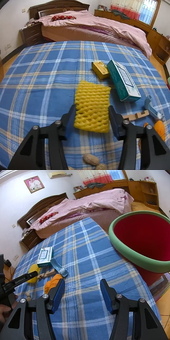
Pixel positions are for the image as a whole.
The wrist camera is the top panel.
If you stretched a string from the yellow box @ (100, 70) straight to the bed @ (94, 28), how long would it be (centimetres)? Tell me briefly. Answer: About 84.4 cm, straight-line.
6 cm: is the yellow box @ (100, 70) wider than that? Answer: no
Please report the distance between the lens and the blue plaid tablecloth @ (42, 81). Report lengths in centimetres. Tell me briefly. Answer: I'd estimate 14.7 cm.
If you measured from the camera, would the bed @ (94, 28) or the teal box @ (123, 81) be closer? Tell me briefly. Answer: That would be the teal box.
